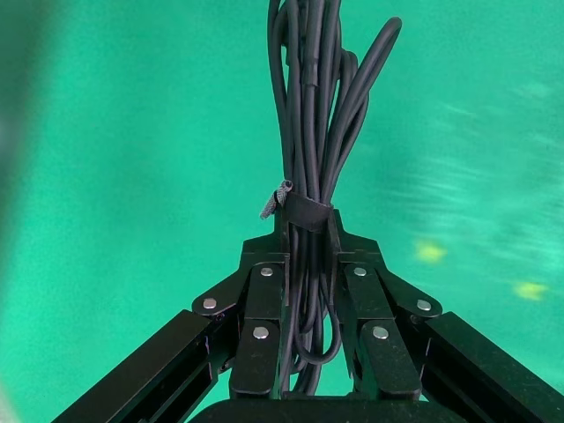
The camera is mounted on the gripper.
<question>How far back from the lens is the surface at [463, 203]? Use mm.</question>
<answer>230 mm</answer>
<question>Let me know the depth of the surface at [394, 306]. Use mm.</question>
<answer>110 mm</answer>
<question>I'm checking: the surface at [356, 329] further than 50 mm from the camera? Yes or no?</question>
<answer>yes</answer>
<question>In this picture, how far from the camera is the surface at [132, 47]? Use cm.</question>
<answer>26.3 cm</answer>
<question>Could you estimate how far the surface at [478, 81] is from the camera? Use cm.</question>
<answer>21.9 cm</answer>
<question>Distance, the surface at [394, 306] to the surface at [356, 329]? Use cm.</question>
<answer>1.7 cm</answer>
